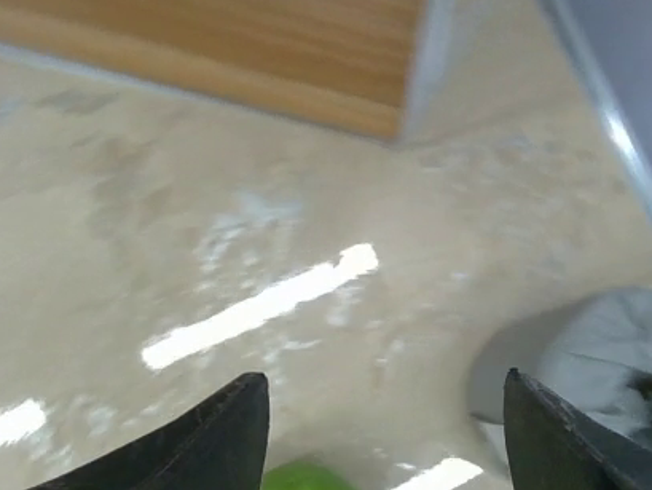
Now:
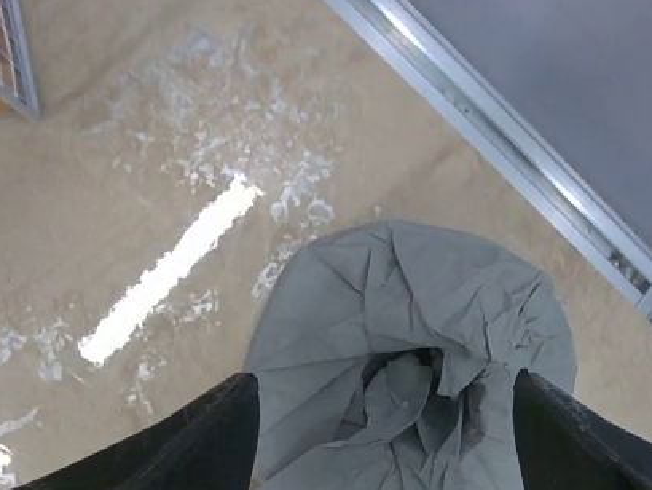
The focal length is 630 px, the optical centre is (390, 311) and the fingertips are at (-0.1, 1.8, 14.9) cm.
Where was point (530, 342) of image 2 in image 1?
out of view
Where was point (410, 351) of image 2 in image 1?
out of view
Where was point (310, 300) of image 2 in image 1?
[606, 320]
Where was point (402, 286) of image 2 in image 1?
out of view
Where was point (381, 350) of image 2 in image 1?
[644, 370]
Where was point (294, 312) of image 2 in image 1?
[597, 324]
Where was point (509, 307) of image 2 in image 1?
out of view
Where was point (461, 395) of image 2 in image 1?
out of view
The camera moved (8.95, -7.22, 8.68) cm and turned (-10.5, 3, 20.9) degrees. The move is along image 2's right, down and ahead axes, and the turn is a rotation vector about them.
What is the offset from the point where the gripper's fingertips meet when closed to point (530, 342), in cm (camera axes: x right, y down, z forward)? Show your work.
Same point in image 1: out of view, so can't triangulate
Depth ≈ 18.4 cm
Right of the camera = (x - centre x) × depth / focal length = (530 - 390) × 18.4 / 630 = 4.1 cm
Down from the camera = (y - centre y) × depth / focal length = (342 - 311) × 18.4 / 630 = 0.9 cm
Offset = (right, down, depth) - fingertips = (4.1, 0.9, 18.4) - (-0.1, 1.8, 14.9) = (4.2, -0.9, 3.5) cm
Between the fingers? no
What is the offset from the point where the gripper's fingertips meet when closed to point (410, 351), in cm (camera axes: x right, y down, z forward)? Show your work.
Same point in image 1: out of view, so can't triangulate
Depth ≈ 21.1 cm
Right of the camera = (x - centre x) × depth / focal length = (410 - 390) × 21.1 / 630 = 0.7 cm
Down from the camera = (y - centre y) × depth / focal length = (351 - 311) × 21.1 / 630 = 1.3 cm
Offset = (right, down, depth) - fingertips = (0.7, 1.3, 21.1) - (-0.1, 1.8, 14.9) = (0.8, -0.5, 6.2) cm
Between the fingers? no
